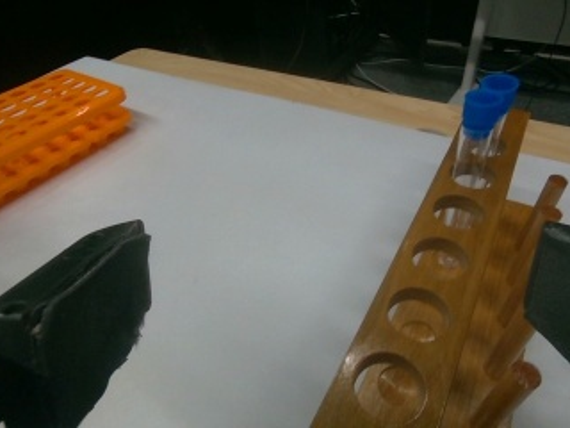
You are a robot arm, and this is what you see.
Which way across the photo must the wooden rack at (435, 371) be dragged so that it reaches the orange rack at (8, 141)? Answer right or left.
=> left
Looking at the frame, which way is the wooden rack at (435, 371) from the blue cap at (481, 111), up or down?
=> down
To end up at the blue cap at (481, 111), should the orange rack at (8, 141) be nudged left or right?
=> right
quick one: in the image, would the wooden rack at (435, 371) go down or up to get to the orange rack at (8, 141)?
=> up
